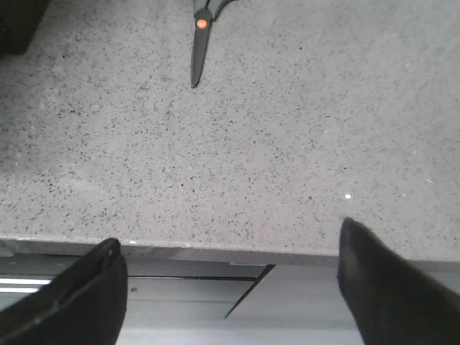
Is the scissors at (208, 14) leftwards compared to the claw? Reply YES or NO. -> YES
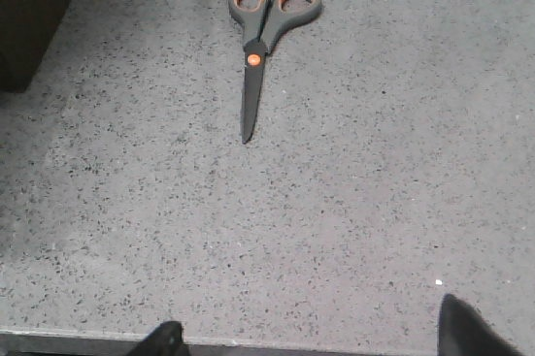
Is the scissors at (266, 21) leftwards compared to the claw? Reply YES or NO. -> YES
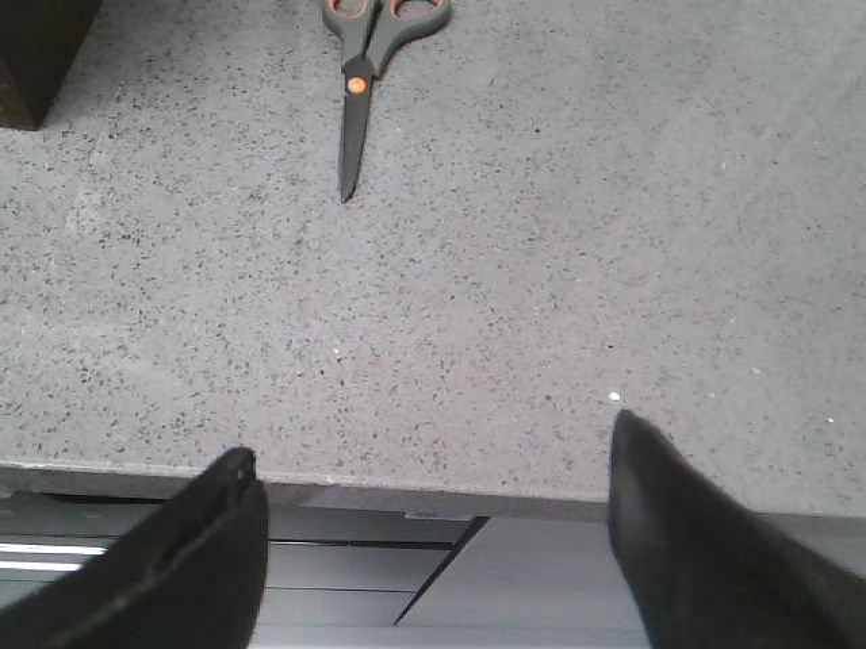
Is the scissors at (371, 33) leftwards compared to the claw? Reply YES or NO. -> YES
